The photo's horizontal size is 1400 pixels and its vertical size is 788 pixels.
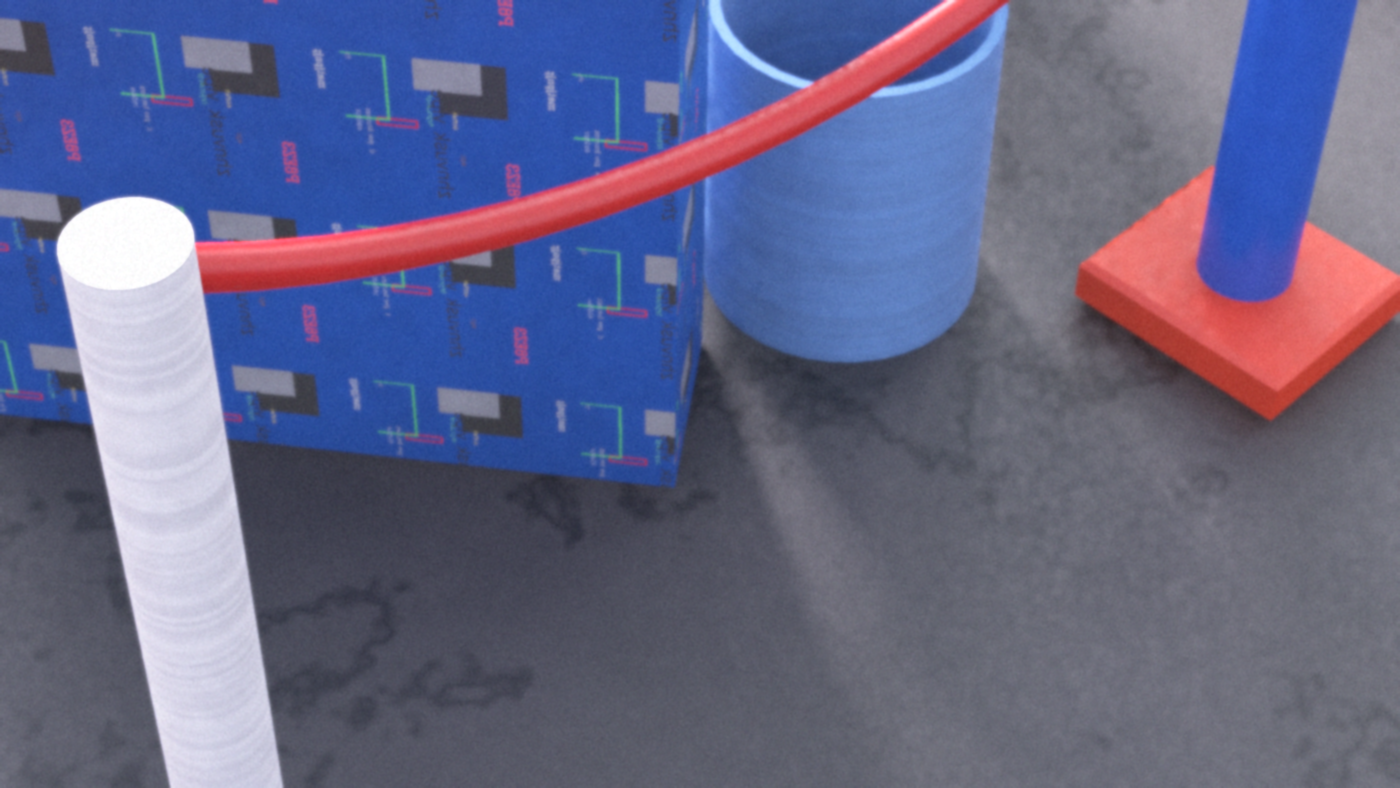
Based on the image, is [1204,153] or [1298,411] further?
[1204,153]

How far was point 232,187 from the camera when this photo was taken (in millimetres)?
648

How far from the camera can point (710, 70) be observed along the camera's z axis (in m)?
0.703

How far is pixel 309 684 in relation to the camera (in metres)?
0.658

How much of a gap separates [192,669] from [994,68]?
30.5cm

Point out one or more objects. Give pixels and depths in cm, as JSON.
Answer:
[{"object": "mug", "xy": [852, 188], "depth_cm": 69.2}]

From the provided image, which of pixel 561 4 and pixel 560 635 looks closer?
pixel 561 4

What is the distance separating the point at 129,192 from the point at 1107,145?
29.7cm

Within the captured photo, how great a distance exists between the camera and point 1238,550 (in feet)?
2.272

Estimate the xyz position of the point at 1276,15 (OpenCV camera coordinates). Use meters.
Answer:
(0.141, -0.093, 0.668)

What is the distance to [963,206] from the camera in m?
0.715

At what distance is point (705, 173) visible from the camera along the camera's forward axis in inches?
20.12

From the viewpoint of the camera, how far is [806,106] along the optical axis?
528 millimetres

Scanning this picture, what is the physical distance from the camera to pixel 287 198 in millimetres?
648

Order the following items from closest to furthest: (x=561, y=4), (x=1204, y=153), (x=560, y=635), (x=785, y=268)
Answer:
(x=561, y=4)
(x=560, y=635)
(x=785, y=268)
(x=1204, y=153)

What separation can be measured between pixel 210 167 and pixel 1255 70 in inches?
10.21

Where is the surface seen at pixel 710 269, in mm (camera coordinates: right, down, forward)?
(3, -34, 748)

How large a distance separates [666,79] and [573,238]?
2.19 inches
